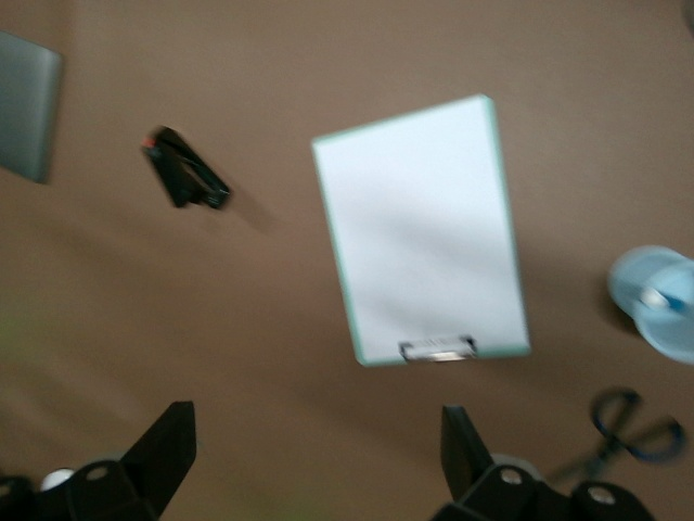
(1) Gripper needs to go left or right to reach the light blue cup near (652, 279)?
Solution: right
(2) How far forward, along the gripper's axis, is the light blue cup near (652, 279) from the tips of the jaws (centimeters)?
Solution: 22.1
